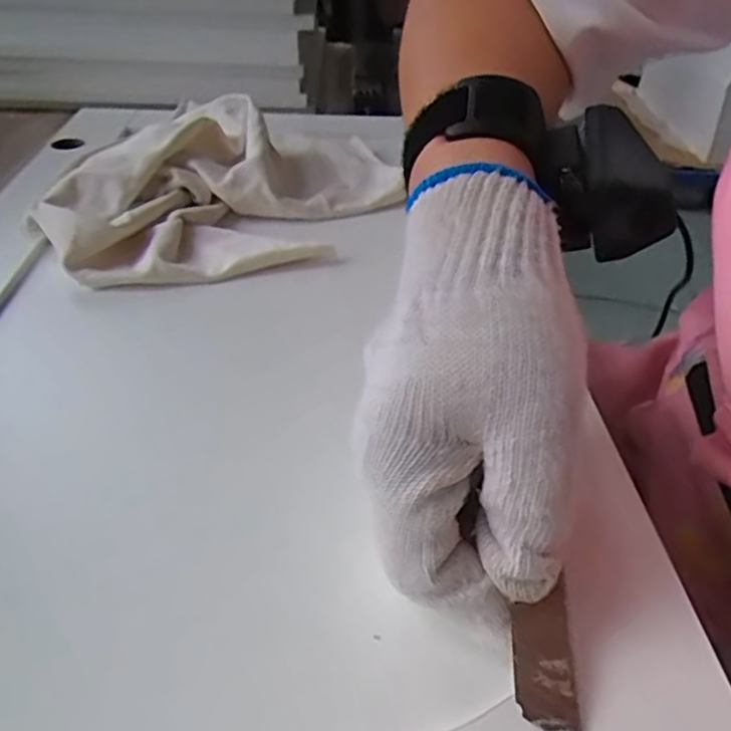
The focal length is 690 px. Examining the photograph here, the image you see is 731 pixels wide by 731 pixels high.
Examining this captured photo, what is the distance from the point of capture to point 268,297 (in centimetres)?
38.6

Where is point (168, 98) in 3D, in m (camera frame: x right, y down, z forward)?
(-0.176, -0.238, 0.614)

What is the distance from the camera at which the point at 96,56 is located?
597 millimetres

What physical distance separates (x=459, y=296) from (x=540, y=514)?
2.55 inches

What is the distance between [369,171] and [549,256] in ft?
1.051

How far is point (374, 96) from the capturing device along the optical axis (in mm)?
1613

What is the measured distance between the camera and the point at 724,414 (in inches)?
10.14

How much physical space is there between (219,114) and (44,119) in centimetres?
24.9

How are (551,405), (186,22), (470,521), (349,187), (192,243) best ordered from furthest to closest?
(186,22), (349,187), (192,243), (470,521), (551,405)

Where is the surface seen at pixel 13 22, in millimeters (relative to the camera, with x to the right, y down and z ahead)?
(-297, -289, 582)

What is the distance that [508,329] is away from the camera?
0.190 metres

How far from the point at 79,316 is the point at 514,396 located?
0.259 meters

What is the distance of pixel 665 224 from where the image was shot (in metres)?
0.236

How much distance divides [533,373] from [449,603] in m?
0.072

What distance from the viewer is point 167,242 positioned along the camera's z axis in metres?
0.387

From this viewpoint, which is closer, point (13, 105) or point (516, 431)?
point (516, 431)

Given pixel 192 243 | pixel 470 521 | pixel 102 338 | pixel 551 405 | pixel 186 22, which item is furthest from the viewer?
pixel 186 22

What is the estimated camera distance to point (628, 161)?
23.8cm

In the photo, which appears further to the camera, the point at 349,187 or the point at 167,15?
the point at 167,15

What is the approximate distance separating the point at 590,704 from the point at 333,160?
41.8cm

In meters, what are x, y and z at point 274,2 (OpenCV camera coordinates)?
(-0.076, -0.305, 0.580)

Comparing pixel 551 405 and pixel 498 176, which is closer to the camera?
pixel 551 405

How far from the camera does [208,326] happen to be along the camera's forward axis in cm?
37.0
